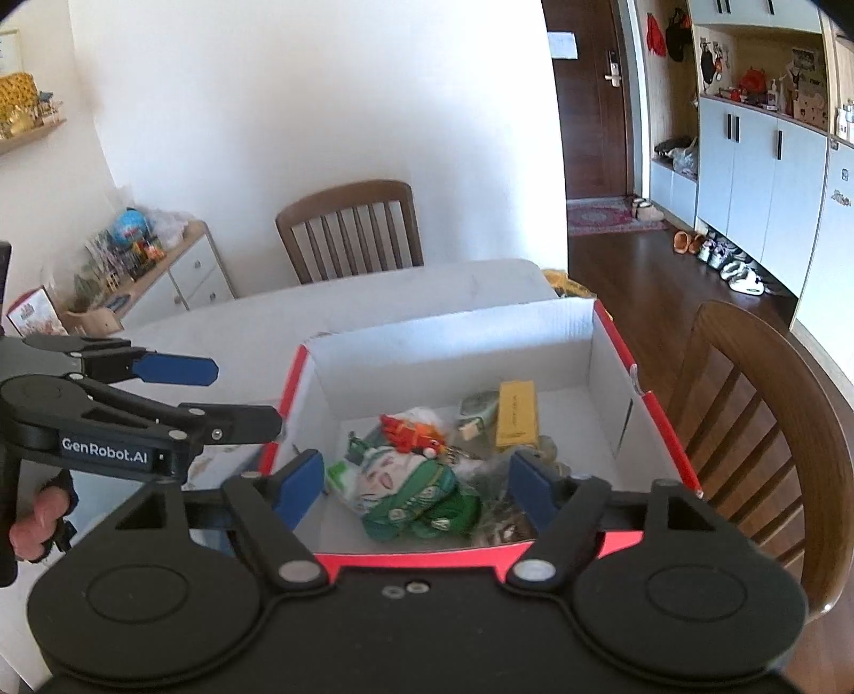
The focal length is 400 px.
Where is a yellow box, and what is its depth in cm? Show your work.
Location: (517, 396)
Edges: (498, 415), (537, 415)
Size in the image = 537 − 498 = 39 px
True size ≈ 3.1 cm
Depth = focal length × true size / size in the image = 400 × 3.1 / 39 = 31.8 cm
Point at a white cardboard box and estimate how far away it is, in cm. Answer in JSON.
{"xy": [612, 432], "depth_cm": 32.0}
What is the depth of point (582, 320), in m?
0.342
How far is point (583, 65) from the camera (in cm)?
200.3
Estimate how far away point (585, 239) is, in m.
2.250
